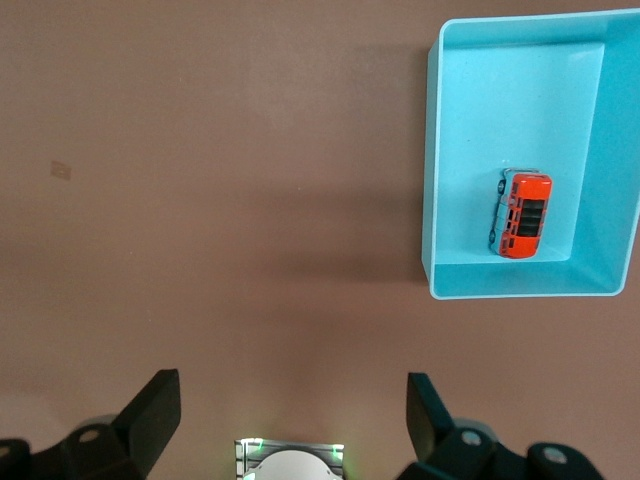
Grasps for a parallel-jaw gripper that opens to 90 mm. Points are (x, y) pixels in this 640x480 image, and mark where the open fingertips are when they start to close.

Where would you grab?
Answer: [[489, 213], [548, 215]]

